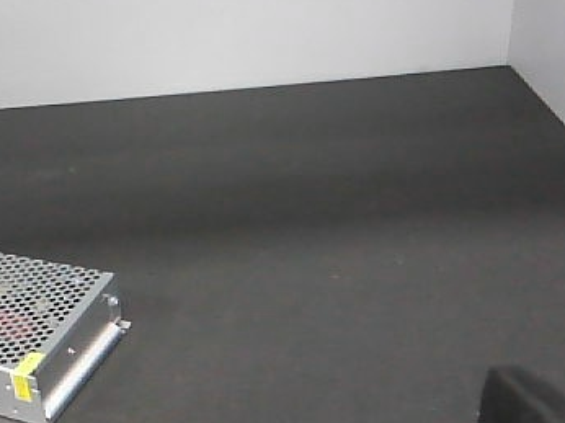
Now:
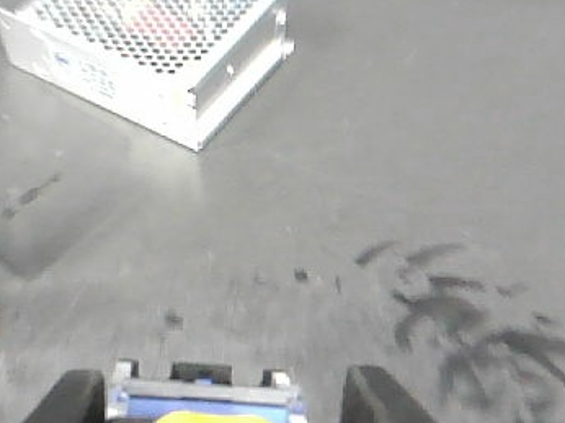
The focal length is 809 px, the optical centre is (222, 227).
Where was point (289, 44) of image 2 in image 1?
[126, 322]
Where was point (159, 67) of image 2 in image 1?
[3, 359]
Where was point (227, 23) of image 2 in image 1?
[64, 312]
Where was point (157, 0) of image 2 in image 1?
[2, 303]
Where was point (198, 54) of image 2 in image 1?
[38, 342]
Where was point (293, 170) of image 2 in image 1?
out of view
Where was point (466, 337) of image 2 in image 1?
out of view
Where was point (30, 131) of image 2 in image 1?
out of view
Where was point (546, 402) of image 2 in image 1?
out of view
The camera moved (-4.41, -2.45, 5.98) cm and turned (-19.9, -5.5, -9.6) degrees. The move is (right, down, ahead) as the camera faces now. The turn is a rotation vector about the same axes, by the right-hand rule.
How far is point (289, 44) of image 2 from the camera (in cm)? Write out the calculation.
In image 1: (126, 322)
Lens distortion: small
With the camera's turn undone = (126, 322) rotated by (19.9, 5.5, 9.6) degrees = (213, 27)
Shift in x = 213 - 289 = -76 px
Pixels from centre = 213 - 222 = -9 px
Depth = (focal length * move right - pixels from centre * move ahead) / shift = (809 * (-4.41) - (-9) * 5.98) / (-76) = (-3567.69 - (-53.82)) / (-76) = -3513.87 / (-76) = 46.2 cm
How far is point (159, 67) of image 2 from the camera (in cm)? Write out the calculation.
In image 1: (3, 359)
Lens distortion: small
With the camera's turn undone = (3, 359) rotated by (19.9, 5.5, 9.6) degrees = (88, 45)
Shift in x = 88 - 159 = -71 px
Pixels from centre = 88 - 222 = -134 px
Depth = (focal length * move right - pixels from centre * move ahead) / shift = (809 * (-4.41) - (-134) * 5.98) / (-71) = (-3567.69 - (-801.32)) / (-71) = -2766.37 / (-71) = 39.0 cm
